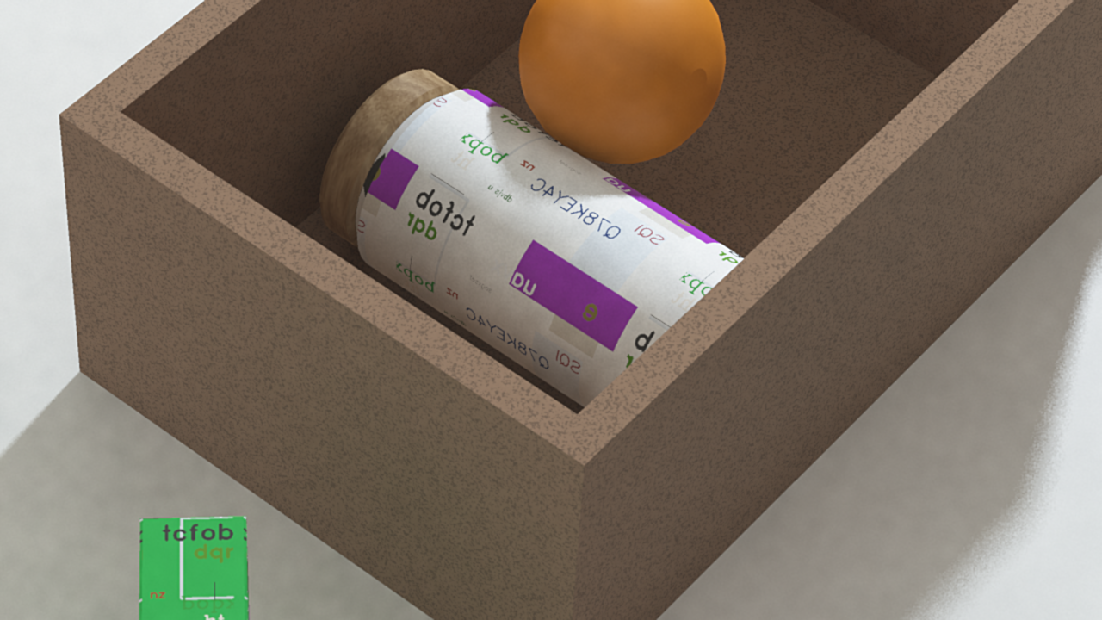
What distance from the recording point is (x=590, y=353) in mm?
1174

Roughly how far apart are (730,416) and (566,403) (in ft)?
0.337

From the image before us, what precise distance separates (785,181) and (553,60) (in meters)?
0.122

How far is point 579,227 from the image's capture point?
3.875 feet

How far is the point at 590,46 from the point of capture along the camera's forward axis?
1.192 m

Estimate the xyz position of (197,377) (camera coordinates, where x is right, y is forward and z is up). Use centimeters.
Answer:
(-10.8, 117.4, -2.1)

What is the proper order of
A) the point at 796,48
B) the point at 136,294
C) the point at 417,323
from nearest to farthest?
the point at 417,323 → the point at 136,294 → the point at 796,48

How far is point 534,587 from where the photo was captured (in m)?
1.115

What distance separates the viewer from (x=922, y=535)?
119.6 centimetres

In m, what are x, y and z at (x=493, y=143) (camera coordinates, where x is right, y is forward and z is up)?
(-0.018, 1.202, 0.052)

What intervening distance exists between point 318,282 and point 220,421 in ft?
0.337

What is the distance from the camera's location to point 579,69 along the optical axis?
119.4 cm

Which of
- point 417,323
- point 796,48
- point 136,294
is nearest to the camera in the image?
point 417,323

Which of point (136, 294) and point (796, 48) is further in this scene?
point (796, 48)

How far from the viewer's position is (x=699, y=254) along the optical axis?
1.177 m

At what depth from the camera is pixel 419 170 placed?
1200mm

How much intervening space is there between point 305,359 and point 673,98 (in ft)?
0.515

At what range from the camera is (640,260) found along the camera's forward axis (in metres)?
1.173

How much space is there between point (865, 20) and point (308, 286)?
1.007ft

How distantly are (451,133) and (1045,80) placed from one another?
7.37 inches

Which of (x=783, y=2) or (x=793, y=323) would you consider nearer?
(x=793, y=323)

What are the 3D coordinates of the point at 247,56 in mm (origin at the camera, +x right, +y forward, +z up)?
(-93, 1178, 78)

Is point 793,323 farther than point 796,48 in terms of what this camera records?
No
